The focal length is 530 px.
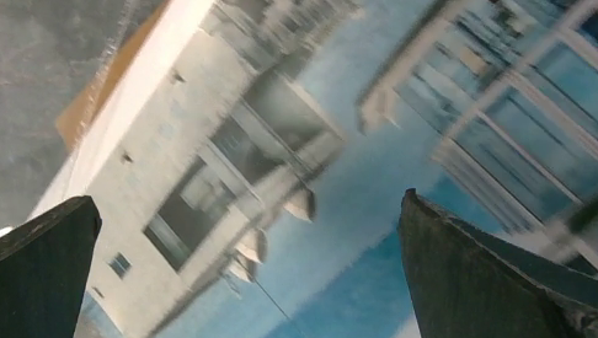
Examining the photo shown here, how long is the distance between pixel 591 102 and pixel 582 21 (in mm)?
21

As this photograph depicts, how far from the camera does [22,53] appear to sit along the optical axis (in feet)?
0.754

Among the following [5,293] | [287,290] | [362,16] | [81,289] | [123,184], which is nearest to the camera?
[5,293]

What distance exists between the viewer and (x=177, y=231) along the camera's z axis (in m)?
0.206

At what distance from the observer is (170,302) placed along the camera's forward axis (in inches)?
8.44

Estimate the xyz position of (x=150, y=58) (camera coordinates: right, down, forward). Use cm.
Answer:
(-5.6, -4.2, 19.6)

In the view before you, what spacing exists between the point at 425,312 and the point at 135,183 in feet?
0.416

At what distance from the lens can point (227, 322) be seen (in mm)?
205

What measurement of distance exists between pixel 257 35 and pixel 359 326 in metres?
0.104

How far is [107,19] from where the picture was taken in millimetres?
208

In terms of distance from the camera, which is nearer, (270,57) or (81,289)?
(81,289)

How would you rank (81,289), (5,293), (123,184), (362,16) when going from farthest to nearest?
(123,184) > (362,16) > (81,289) > (5,293)

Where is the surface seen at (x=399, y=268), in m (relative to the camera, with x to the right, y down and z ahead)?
(0.031, 0.032, 0.174)

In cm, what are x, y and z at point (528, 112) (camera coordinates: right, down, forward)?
(6.2, -1.6, 15.0)

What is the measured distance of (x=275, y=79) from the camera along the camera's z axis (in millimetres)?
179

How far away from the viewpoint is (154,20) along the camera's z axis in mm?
196

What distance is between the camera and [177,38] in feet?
0.623

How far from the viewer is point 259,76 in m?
0.181

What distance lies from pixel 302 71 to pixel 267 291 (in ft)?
0.264

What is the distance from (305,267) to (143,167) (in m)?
0.075

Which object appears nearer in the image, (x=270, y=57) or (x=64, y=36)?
(x=270, y=57)

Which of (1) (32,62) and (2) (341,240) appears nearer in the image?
(2) (341,240)

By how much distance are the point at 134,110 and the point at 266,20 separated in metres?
0.066
